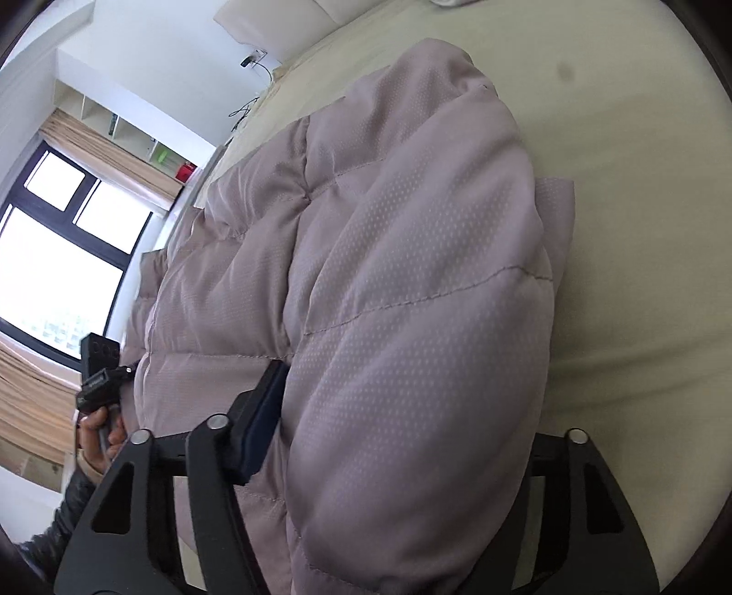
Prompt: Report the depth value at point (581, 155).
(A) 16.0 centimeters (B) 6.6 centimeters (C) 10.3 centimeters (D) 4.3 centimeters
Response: C

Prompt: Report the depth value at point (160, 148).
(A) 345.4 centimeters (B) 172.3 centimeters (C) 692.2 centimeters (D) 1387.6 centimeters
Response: B

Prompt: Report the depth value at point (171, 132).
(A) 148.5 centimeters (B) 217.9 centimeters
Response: A

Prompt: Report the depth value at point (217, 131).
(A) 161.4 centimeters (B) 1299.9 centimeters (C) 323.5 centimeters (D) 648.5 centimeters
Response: A

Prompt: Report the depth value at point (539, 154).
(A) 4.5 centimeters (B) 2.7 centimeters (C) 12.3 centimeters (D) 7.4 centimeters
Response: C

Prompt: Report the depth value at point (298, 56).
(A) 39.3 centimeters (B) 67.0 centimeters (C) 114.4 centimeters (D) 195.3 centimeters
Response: C

